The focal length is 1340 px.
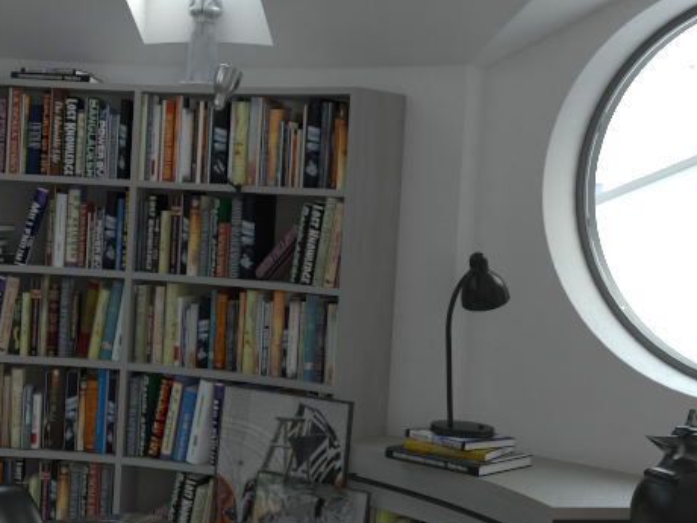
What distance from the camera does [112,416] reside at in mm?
5560

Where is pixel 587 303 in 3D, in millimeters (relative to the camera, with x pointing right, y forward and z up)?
(891, 5223, -159)

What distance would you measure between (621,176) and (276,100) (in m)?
31.6

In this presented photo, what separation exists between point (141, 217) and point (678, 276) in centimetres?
2058

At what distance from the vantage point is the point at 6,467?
5.53m

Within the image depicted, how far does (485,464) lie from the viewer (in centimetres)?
473

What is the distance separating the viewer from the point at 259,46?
558cm

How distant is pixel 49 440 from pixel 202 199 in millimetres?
1206

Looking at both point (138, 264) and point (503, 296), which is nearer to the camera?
point (503, 296)

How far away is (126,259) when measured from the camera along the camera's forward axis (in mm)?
5483

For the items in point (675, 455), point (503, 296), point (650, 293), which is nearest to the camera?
point (675, 455)

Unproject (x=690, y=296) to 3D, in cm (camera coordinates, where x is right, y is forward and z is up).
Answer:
(603, 2488, -62)

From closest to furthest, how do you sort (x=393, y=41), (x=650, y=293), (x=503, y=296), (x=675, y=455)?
1. (x=675, y=455)
2. (x=503, y=296)
3. (x=393, y=41)
4. (x=650, y=293)

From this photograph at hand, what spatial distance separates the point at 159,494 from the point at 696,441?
8.86 ft

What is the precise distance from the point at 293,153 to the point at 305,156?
5 cm

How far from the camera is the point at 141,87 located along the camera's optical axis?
5454 millimetres

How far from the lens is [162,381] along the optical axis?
550cm

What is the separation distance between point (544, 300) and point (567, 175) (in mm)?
521

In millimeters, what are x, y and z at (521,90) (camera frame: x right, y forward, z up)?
(657, 5267, 657)

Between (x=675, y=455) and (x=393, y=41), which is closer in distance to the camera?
(x=675, y=455)

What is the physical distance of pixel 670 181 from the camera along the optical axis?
2508 cm

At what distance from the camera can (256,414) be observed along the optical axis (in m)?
5.31
